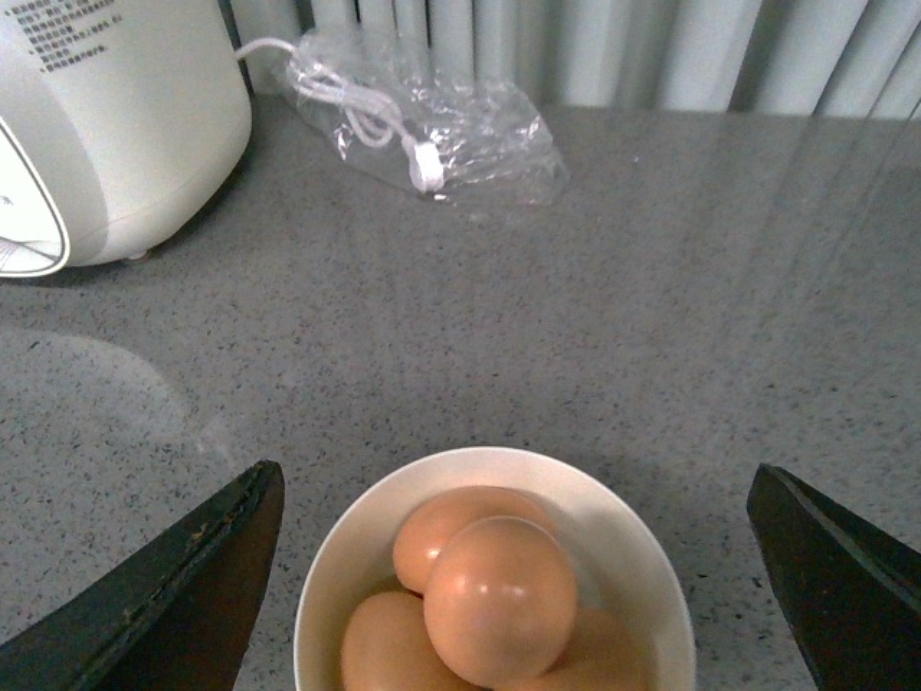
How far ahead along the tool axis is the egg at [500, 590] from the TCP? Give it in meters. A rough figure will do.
~0.02 m
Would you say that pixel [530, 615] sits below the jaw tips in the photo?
Yes
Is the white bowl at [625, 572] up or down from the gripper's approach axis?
Down
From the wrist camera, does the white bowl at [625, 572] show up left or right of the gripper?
Right
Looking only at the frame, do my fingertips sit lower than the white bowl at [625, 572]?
No
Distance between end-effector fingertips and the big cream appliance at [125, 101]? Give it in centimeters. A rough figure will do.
~29 cm
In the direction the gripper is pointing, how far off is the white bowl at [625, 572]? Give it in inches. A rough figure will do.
~2 in
